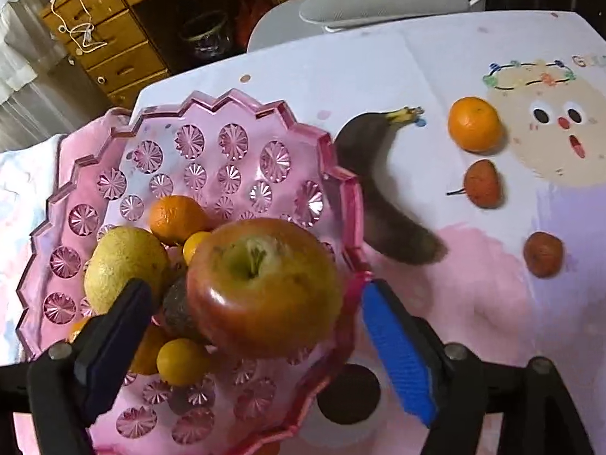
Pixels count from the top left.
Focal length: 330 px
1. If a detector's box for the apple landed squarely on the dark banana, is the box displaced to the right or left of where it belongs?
right
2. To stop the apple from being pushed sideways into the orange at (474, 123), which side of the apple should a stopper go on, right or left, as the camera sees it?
right
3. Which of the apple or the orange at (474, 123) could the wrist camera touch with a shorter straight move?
the apple
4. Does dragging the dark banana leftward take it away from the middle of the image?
no
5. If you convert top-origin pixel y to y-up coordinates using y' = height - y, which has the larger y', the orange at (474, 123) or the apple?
the orange
